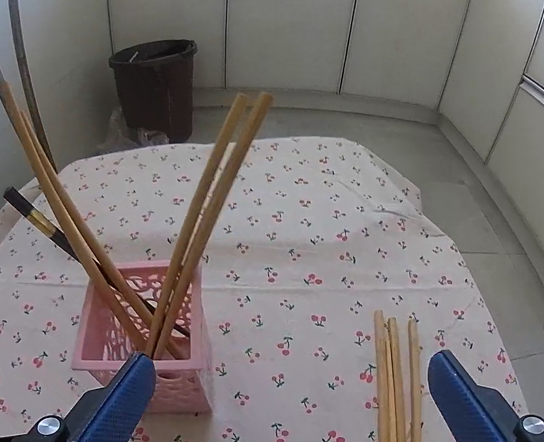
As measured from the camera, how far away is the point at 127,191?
1.349ft

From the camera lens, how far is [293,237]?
1.169ft

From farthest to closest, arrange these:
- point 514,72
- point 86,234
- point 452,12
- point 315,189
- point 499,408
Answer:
point 452,12, point 514,72, point 315,189, point 86,234, point 499,408

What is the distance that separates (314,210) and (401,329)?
171 millimetres

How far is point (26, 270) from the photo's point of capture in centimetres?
31.8

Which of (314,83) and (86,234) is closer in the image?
(86,234)

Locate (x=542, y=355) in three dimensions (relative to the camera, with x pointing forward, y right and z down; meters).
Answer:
(0.518, 0.589, 0.275)

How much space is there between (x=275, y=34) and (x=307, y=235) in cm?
89.0

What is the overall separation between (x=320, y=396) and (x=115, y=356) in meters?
0.161

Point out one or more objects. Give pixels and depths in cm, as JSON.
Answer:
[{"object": "dark waste bin", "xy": [156, 87], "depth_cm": 82.6}, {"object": "pink lattice holder", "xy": [182, 392], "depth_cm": 19.6}, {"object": "cherry-print tablecloth", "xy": [293, 244], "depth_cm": 35.1}]

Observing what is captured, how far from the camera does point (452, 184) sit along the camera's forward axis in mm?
944

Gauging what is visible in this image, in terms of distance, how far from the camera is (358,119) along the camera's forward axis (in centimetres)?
120.4

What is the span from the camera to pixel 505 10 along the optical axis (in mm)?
678

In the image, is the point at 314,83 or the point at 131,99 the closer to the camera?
the point at 131,99

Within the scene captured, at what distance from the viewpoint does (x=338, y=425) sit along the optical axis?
22.3 cm

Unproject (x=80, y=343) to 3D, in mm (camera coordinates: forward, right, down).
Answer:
(163, -112, 66)

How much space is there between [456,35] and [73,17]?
121.3 centimetres

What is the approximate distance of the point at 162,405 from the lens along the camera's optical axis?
209mm
